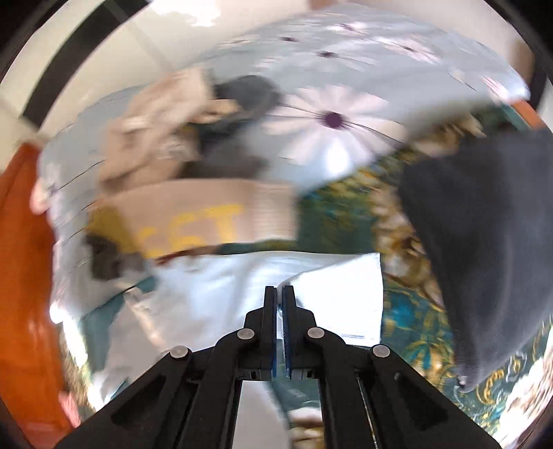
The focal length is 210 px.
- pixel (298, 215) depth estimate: 32 centimeters.
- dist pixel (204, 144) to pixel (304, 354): 38 centimeters.
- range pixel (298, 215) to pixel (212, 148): 20 centimeters.
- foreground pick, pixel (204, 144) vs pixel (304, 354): Pixel (304, 354).
